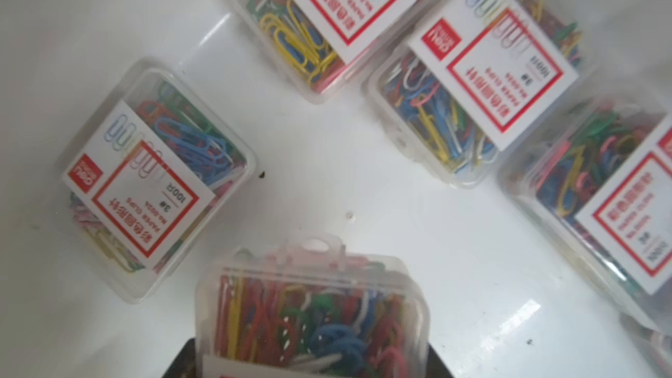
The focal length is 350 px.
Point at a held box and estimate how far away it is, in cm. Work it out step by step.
Location: (311, 335)
Edges: (197, 356), (427, 356)
Size in the image = 427 - 197 = 230 px
True size ≈ 4.9 cm
Depth = focal length · true size / size in the image = 350 · 4.9 / 230 = 7.5 cm
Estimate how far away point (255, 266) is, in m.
0.076
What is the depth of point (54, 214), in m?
0.155
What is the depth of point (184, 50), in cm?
14.3
